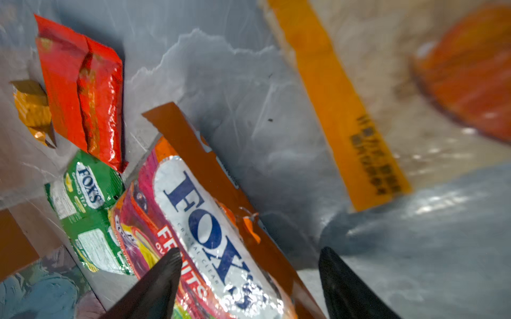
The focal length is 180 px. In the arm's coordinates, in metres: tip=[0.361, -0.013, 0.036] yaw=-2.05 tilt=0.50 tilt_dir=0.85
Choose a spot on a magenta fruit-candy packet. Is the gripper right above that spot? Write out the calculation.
Magenta fruit-candy packet: at (210, 221)
Where the gripper would land: (247, 256)
Error right in the image ≈ -0.019 m
Error up in the image ≈ 0.018 m
Image right, in the arm's axes = (cos(yaw), sin(yaw)) = (cos(-2.05), sin(-2.05)) = (-0.461, -0.887)
Image up, in the arm's axes = (-sin(yaw), cos(yaw)) = (0.887, -0.461)
Move = error right × image right + error up × image up = -0.019 × (-0.461, -0.887) + 0.018 × (0.887, -0.461) = (0.025, 0.009) m
New position = tip + move = (0.361, -0.013) + (0.025, 0.009) = (0.386, -0.004) m
Distance to move = √(0.025² + 0.009²) = 0.027 m
Lined up (within 0.02 m)? 0.027 ≥ 0.02, so no
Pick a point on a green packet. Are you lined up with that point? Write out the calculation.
Green packet: at (86, 193)
Where the gripper would land: (247, 256)
Error right in the image ≈ -0.181 m
Error up in the image ≈ -0.015 m (measured in the arm's xy plane; from this camera angle, the point appears above the landing spot)
Image right, in the arm's axes = (cos(yaw), sin(yaw)) = (cos(-2.05), sin(-2.05)) = (-0.461, -0.887)
Image up, in the arm's axes = (-sin(yaw), cos(yaw)) = (0.887, -0.461)
Move = error right × image right + error up × image up = -0.181 × (-0.461, -0.887) + (-0.015) × (0.887, -0.461) = (0.070, 0.167) m
New position = tip + move = (0.361, -0.013) + (0.070, 0.167) = (0.431, 0.154) m
Distance to move = √(0.070² + 0.167²) = 0.181 m
Lined up (within 0.02 m)? 0.181 ≥ 0.02, so no
